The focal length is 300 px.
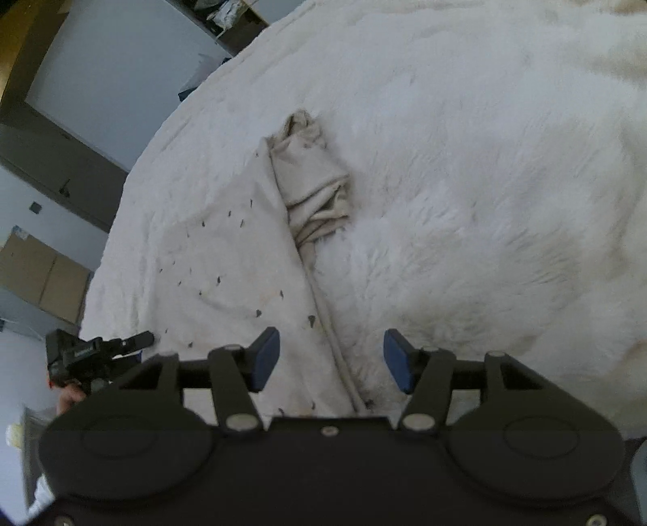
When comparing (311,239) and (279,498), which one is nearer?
(279,498)

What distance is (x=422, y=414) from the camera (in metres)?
0.062

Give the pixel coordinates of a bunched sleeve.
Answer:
(311, 186)

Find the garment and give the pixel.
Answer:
[227,275]

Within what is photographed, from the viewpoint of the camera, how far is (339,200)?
0.722 feet

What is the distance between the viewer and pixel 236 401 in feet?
0.219

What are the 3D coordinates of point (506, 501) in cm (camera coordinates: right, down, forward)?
(3.0, 3.7, 3.3)

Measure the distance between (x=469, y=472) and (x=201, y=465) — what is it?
0.159 feet

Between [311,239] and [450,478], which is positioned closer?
[450,478]

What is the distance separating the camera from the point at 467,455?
0.150 feet

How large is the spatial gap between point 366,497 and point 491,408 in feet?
0.123

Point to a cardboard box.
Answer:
[41,275]

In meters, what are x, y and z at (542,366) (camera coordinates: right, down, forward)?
(0.102, 0.042, 0.114)

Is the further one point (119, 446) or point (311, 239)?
point (311, 239)

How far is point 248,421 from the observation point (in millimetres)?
59

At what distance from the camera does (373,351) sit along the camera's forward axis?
0.175 metres

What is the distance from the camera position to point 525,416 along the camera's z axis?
0.175ft

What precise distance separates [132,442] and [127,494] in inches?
0.56

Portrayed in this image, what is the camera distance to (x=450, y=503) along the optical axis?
0.036 metres

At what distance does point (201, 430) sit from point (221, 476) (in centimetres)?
1.3
